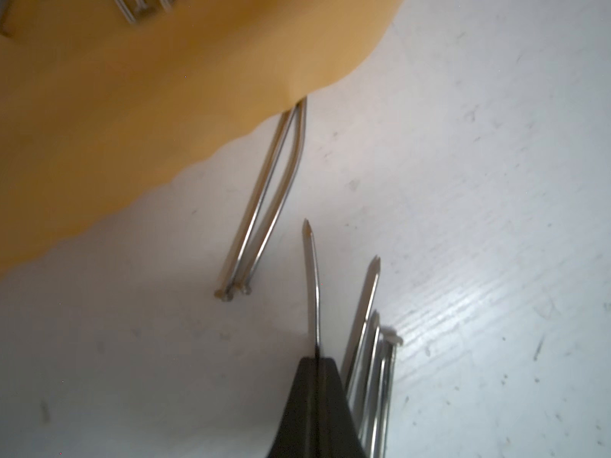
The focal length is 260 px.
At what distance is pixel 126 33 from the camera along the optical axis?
8.5 cm

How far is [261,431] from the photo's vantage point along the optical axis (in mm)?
97

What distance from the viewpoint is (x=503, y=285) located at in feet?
0.303

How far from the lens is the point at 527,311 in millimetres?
93

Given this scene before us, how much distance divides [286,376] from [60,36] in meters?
0.129

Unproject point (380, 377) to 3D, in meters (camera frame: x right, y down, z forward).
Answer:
(0.028, 0.051, 0.095)

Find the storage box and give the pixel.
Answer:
(78, 120)

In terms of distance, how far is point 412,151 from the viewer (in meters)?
0.090

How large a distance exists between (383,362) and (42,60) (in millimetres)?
148

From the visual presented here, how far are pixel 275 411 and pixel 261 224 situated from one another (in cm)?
6.4

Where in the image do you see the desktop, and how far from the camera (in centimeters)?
(514, 198), 9.0 centimeters

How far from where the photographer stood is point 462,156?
8.9 centimetres

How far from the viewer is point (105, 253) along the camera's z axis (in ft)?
0.307

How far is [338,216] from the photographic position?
0.300ft

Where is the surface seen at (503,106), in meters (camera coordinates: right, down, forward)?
(0.072, -0.042, 0.088)

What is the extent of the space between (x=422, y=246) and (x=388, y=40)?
0.069 meters
